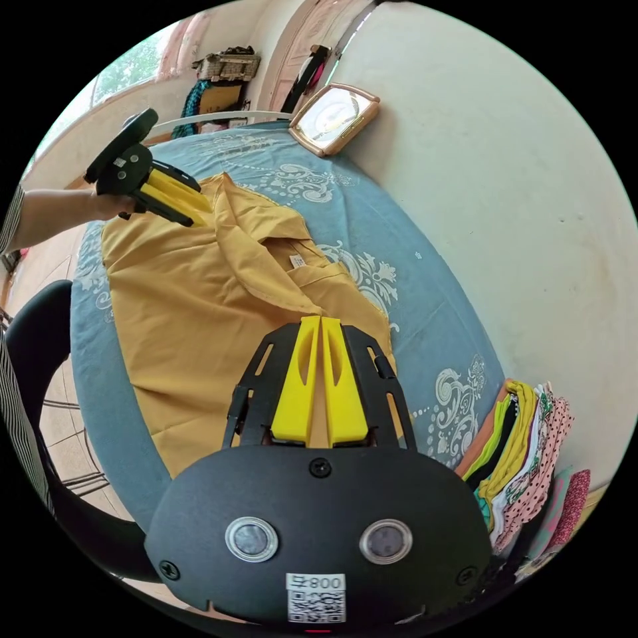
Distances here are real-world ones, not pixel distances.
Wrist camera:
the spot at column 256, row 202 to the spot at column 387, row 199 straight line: 60.2 centimetres
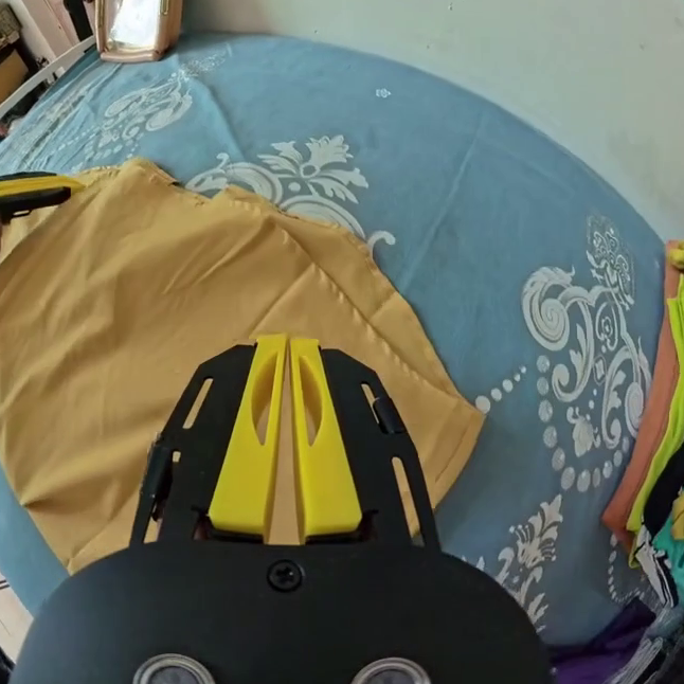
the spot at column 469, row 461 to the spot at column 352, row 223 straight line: 30.6 centimetres
